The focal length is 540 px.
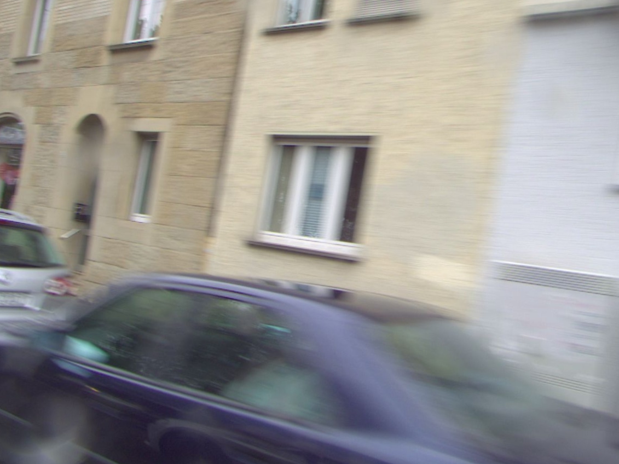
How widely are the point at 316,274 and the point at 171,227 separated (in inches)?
126

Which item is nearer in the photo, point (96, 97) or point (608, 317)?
point (608, 317)

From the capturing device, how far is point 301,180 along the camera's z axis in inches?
323

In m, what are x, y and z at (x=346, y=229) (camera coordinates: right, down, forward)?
(0.56, -0.04, 8.12)

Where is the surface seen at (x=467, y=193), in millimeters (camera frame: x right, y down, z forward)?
(1908, -453, 6402)

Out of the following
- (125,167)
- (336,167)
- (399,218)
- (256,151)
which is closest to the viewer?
(399,218)

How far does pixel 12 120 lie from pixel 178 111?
6.19 metres

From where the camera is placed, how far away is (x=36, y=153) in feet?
41.2

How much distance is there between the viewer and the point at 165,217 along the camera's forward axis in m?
9.67

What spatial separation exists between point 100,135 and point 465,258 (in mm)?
8812

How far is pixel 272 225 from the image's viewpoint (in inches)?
337

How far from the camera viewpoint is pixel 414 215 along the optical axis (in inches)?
268

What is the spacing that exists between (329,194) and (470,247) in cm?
234

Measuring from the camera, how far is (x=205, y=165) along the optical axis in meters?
9.26

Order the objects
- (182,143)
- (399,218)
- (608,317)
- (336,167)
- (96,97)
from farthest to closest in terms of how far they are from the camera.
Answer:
1. (96,97)
2. (182,143)
3. (336,167)
4. (399,218)
5. (608,317)

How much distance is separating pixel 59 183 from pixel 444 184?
28.0ft

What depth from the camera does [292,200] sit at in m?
8.24

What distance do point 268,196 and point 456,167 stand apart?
3170 mm

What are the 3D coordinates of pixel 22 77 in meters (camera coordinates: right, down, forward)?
(-6.50, -3.35, 13.36)

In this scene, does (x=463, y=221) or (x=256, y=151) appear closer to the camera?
(x=463, y=221)

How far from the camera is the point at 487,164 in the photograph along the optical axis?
6.30 meters

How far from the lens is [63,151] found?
11.9 metres

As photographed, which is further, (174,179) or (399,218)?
(174,179)
